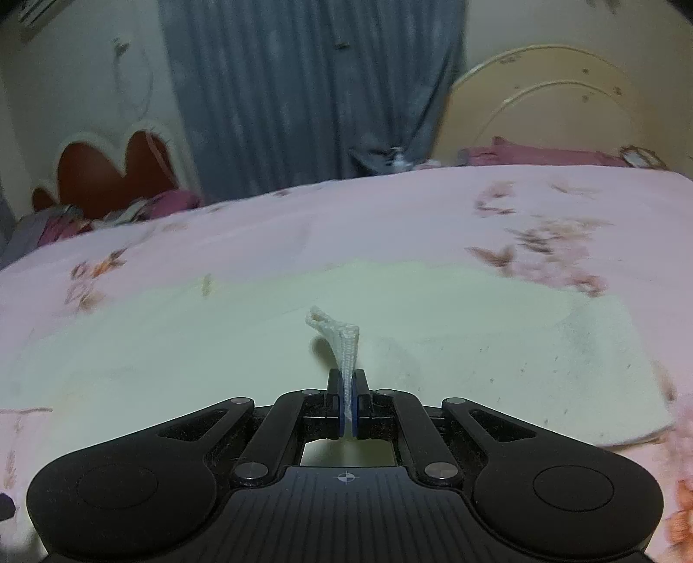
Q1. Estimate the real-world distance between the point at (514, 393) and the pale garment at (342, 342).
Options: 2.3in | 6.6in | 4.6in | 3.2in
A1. 4.6in

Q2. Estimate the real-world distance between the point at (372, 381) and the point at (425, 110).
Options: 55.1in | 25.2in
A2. 55.1in

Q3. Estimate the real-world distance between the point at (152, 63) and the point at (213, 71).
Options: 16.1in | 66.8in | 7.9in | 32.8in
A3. 16.1in

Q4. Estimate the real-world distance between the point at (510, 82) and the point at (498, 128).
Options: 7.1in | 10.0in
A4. 10.0in

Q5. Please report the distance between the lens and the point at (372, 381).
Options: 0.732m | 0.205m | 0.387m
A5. 0.205m

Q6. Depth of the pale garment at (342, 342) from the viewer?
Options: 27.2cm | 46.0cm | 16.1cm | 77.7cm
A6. 16.1cm

